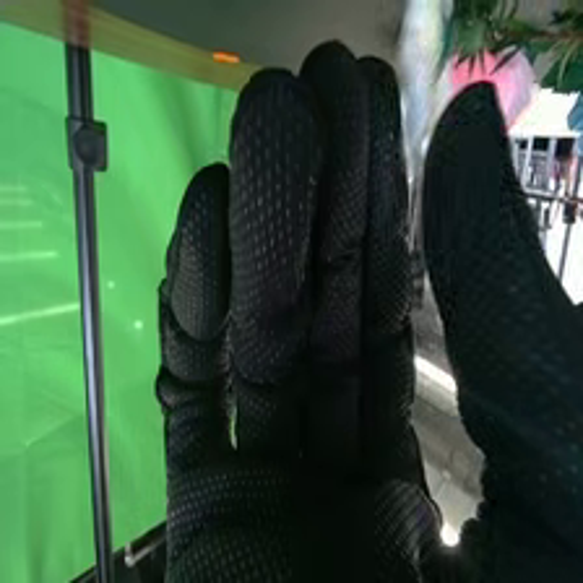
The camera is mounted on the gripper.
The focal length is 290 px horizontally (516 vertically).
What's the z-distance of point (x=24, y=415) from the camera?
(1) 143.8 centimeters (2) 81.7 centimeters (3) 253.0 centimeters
(2) 81.7 centimeters
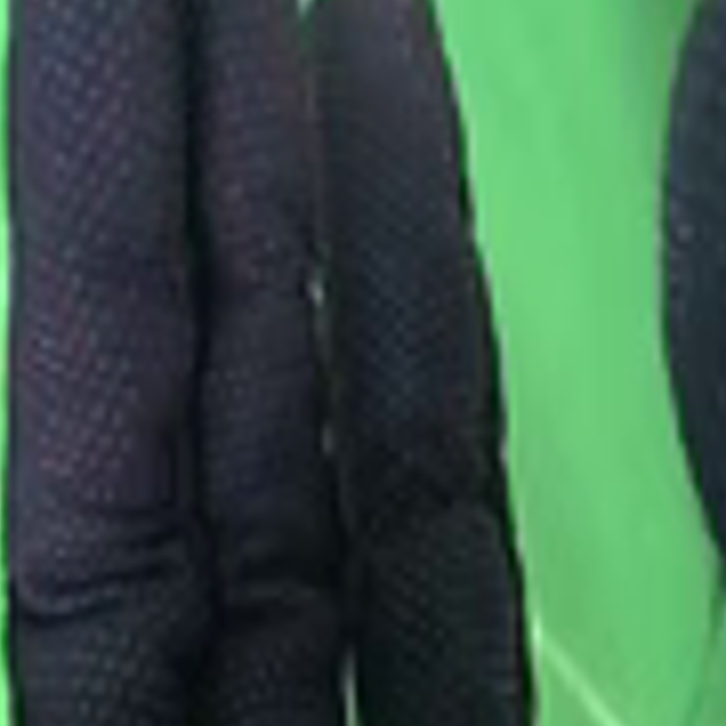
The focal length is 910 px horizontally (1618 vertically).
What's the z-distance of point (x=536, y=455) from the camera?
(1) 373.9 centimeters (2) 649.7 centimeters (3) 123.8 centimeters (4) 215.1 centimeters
(3) 123.8 centimeters
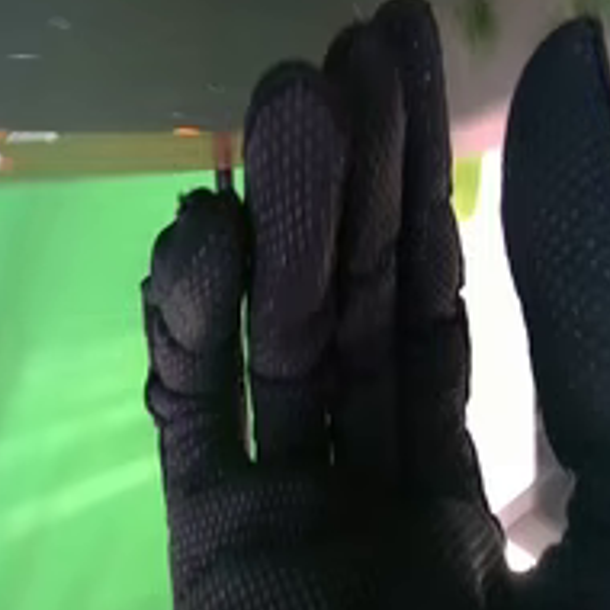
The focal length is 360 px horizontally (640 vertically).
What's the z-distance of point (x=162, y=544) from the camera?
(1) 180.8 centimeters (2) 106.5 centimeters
(2) 106.5 centimeters
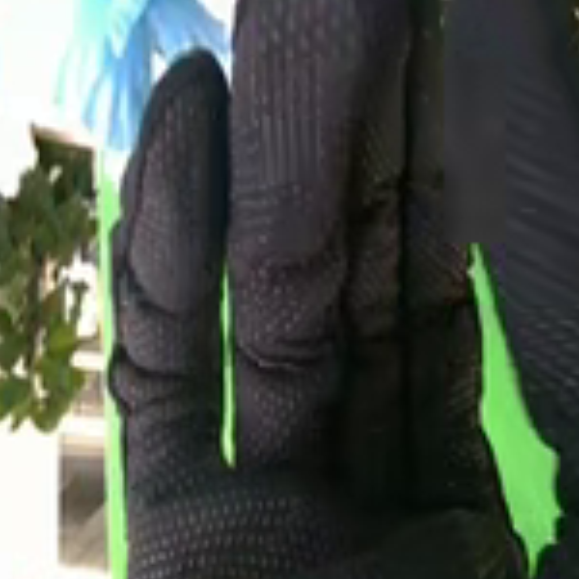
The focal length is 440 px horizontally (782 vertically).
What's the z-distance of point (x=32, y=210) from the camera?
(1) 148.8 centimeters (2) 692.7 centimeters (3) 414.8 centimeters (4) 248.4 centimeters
(4) 248.4 centimeters
